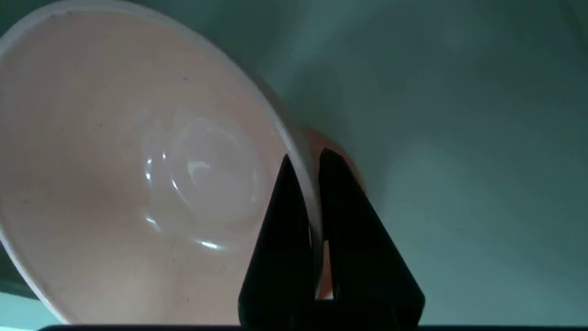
How much depth separates the point at 54,86 from the point at 529,257?
=> 4.8 cm
does the point at 149,165 sit further than 7 cm away from the lens
Yes or no?
=> Yes
Say the depth of the point at 180,294.
=> 16.0 cm
Estimate the distance between the camera and the point at 194,139.
=> 16.0 cm
Could you estimate how far the point at 213,183 is from the camera?
=> 16.5 cm
